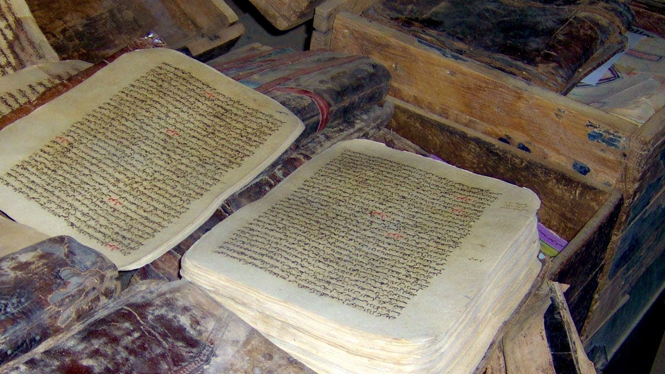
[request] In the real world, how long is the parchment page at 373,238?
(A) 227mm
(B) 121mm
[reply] A
